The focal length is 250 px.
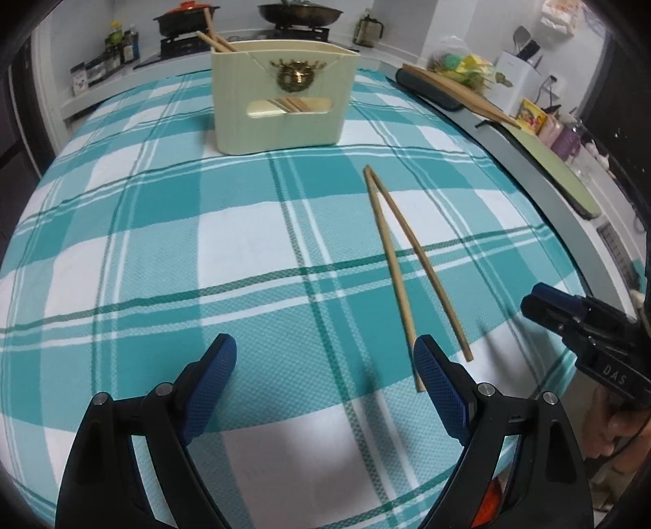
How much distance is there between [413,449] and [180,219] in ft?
0.831

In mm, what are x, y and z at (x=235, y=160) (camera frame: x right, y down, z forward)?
(-97, -120, 247)

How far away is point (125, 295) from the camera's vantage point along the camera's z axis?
0.148 meters

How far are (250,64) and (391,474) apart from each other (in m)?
0.339

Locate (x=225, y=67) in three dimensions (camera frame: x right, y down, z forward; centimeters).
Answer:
(-9.1, -18.9, 16.5)

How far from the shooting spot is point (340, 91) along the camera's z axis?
230 mm

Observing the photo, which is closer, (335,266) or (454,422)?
(454,422)

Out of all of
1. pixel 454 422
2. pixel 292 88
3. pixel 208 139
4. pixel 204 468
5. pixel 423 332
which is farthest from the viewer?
pixel 208 139

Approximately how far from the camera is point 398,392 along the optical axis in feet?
0.475

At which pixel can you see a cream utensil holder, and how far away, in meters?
(285, 101), 0.221 meters

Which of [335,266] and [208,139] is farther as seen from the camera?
[208,139]

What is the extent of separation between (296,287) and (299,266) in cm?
1.8

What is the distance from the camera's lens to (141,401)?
61mm

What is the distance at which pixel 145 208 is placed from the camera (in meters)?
0.195

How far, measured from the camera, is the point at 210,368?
0.284 ft

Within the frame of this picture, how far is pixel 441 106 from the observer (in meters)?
0.444

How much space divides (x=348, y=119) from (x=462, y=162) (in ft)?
0.650

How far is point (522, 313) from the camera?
5.52 inches
